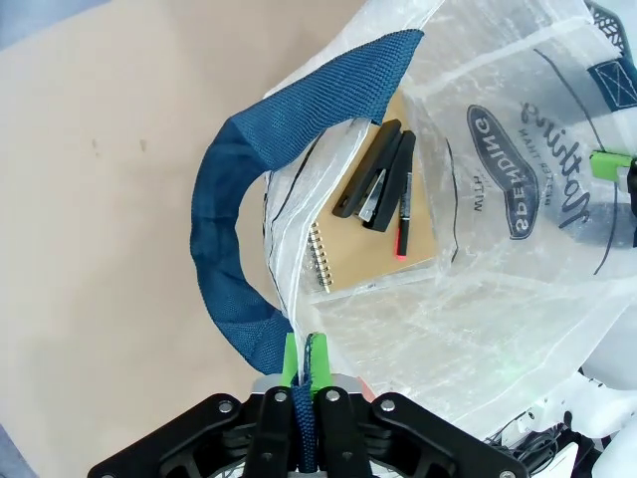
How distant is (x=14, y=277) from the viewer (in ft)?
1.024

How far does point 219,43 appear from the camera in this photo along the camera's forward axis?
339mm

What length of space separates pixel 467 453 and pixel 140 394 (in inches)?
16.24

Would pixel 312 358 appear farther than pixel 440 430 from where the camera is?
Yes

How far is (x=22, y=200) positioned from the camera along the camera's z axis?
30.3 cm

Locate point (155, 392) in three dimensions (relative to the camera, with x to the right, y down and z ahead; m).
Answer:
(-0.205, 0.162, 0.380)

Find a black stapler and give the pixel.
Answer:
(367, 182)

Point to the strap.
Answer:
[216,210]

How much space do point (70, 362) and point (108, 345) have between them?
6.4cm

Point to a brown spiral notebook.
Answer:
(386, 236)

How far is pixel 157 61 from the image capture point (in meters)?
0.324

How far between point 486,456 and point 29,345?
1.577 ft

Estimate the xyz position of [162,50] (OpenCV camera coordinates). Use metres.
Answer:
(-0.180, -0.230, 0.323)

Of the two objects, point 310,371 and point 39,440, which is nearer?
point 310,371

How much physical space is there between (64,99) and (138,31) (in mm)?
114

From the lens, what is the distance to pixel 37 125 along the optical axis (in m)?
0.295

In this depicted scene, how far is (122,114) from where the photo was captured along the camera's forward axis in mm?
325

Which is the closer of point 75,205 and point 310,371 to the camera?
point 310,371

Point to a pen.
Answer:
(403, 203)

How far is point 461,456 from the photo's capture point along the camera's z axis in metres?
0.075

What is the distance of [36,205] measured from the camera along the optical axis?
1.018 feet
